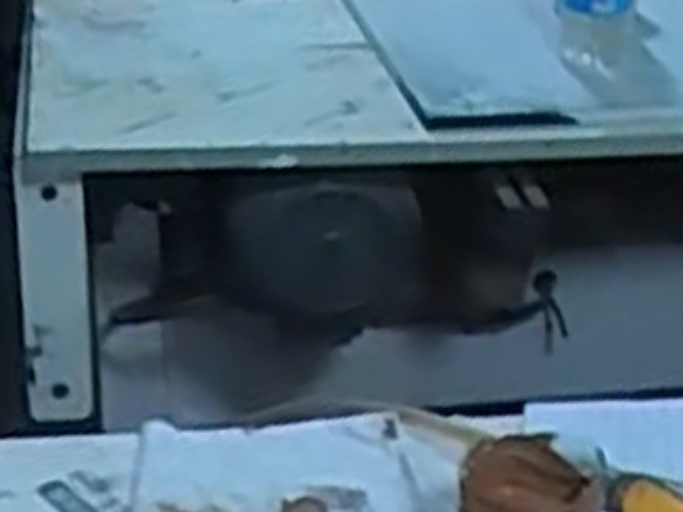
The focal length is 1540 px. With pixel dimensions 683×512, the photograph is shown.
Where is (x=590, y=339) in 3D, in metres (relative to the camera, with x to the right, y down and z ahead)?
(0.300, 0.101, 1.849)

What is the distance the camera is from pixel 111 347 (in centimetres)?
173.2

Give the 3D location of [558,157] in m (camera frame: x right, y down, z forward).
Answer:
(0.176, -0.079, 1.236)

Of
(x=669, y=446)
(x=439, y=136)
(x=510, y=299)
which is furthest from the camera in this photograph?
(x=510, y=299)

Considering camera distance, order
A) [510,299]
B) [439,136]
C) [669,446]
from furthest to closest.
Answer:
[510,299] → [439,136] → [669,446]

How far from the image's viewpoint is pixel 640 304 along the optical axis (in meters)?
1.835

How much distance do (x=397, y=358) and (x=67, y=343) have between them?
60.1cm

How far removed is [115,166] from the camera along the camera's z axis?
3.998 ft

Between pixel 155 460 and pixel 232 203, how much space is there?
44.5 cm

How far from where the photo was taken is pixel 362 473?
2.706ft

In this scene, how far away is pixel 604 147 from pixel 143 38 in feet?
1.372

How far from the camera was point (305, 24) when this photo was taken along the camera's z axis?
4.495ft

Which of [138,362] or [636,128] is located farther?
[138,362]

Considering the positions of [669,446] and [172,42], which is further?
[172,42]

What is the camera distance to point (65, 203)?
1.220 m

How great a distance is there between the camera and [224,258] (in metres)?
1.341

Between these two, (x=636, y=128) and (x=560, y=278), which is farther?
(x=560, y=278)

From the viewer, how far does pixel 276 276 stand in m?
1.367

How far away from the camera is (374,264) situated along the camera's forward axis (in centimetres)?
136.7

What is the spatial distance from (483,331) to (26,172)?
74.9 centimetres

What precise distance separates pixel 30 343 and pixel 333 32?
0.375 metres

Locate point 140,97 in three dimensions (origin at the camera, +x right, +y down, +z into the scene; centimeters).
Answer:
(-16.5, -13.1, 128.4)

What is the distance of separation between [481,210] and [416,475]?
508 mm
